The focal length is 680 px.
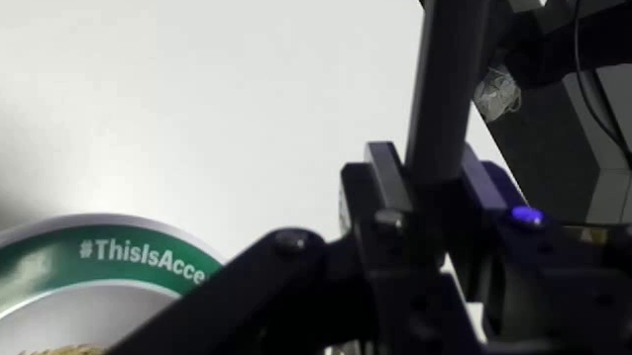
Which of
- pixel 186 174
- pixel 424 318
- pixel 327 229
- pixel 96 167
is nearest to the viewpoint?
pixel 424 318

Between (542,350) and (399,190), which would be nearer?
(542,350)

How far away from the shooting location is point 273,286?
0.11 metres

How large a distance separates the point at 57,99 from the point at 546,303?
0.19 meters

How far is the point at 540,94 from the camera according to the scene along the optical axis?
7.508 ft

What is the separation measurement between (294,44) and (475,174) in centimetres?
19.9

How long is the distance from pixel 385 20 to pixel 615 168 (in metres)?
2.41

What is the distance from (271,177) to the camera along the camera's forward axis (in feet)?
1.04

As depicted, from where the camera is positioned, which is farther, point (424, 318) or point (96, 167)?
point (96, 167)

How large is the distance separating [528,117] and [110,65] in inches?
83.39

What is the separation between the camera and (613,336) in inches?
3.63

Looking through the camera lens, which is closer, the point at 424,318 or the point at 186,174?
the point at 424,318

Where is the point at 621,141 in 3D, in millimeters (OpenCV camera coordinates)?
(1058, -128, 2396)

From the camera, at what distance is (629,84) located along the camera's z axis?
2.25m

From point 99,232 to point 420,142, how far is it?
9.9 centimetres

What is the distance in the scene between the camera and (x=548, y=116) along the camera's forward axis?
7.632 feet

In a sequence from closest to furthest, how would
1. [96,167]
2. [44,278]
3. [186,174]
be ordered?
1. [44,278]
2. [96,167]
3. [186,174]

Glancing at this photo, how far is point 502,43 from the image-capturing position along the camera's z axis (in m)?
2.10

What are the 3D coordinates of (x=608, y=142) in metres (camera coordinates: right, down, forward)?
(1.063, -0.131, 2.512)

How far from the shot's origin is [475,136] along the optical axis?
0.46 metres

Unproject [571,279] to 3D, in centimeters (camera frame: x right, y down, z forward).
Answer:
(3.8, 1.5, 10.5)

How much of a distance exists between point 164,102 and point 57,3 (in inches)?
2.24

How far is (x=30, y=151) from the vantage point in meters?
0.23
